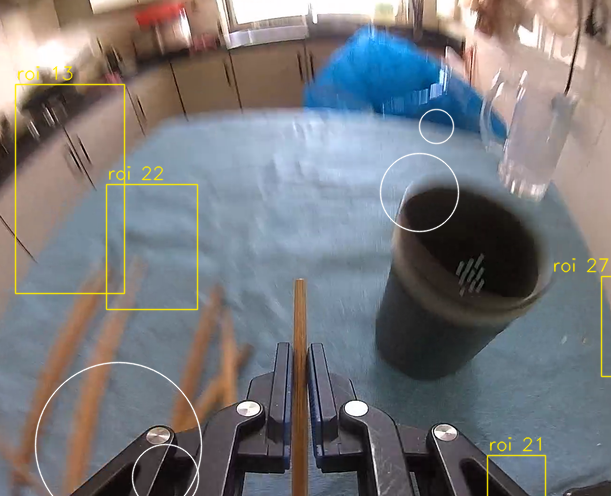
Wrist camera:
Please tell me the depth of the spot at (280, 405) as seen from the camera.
7.5 cm
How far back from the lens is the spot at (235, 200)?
30.3 cm
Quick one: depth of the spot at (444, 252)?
15.2 cm
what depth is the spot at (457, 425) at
13.8 cm
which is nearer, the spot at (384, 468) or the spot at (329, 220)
the spot at (384, 468)
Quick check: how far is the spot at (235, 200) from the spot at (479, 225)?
23.9 cm
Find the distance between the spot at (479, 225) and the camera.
14.0 cm
